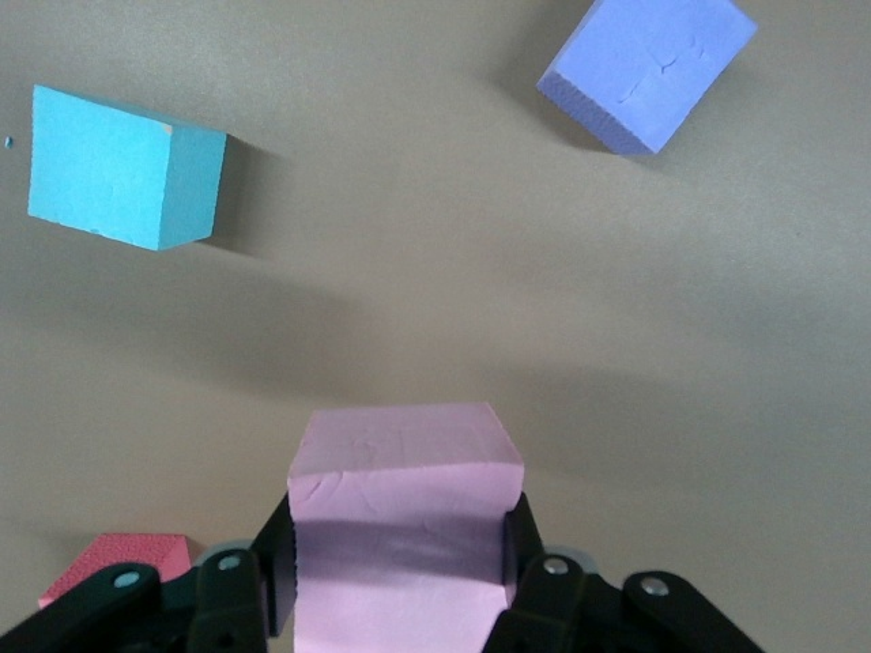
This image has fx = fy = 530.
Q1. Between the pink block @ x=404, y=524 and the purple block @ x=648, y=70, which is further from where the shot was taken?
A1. purple block

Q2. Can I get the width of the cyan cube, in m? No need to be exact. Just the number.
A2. 0.06

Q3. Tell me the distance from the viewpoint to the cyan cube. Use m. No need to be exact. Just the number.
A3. 0.24

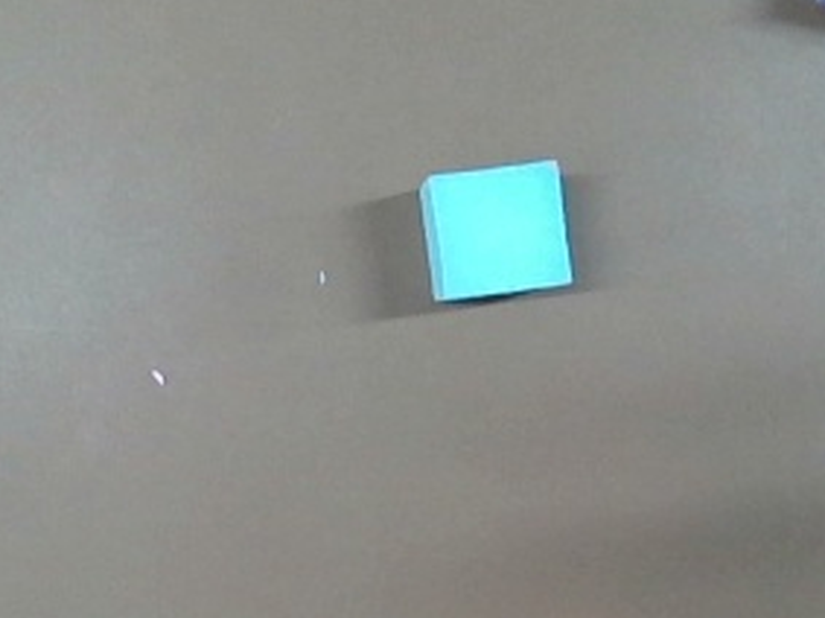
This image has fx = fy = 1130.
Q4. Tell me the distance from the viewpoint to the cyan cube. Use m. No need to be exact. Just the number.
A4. 0.53

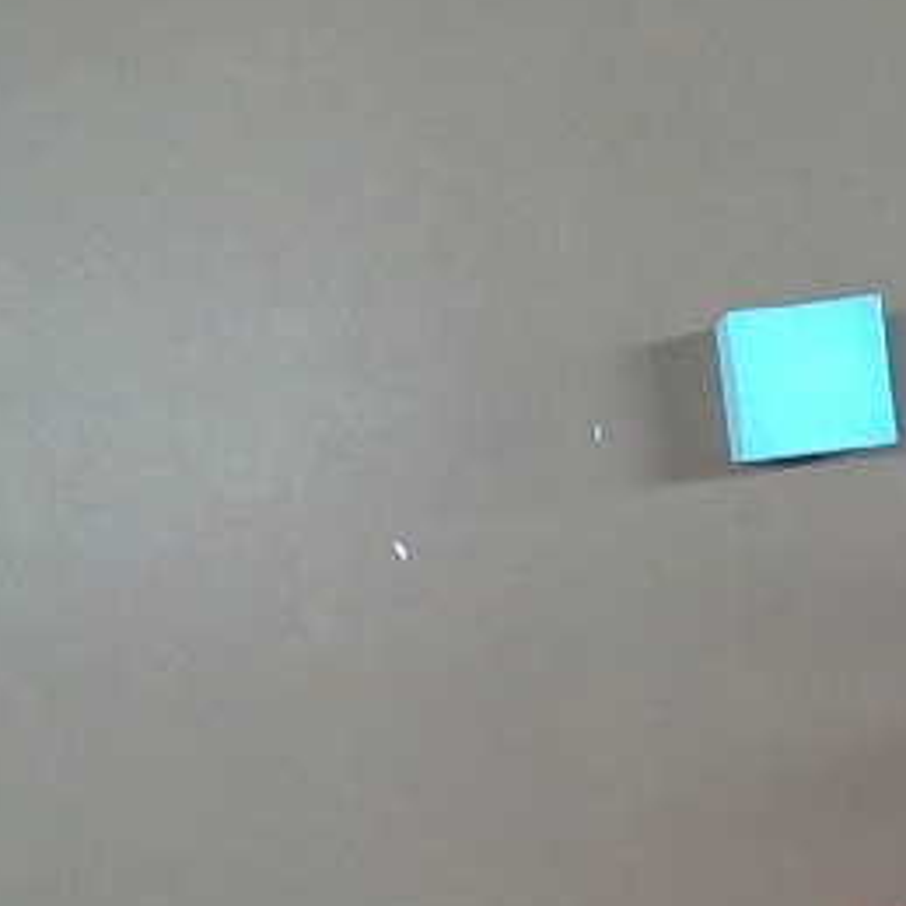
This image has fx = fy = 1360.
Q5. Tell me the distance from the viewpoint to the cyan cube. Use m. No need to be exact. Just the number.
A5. 0.54

